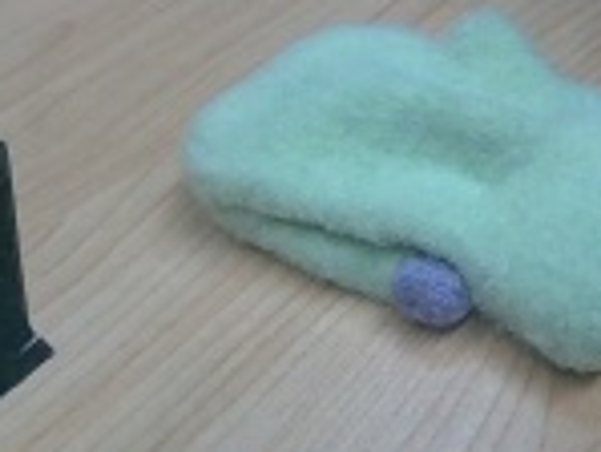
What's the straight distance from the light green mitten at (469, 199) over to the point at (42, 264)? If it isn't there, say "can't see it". 0.101 m.
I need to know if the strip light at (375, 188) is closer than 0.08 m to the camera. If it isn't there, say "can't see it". can't see it
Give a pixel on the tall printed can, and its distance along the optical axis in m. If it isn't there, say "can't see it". can't see it
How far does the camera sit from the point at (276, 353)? 0.175 m.
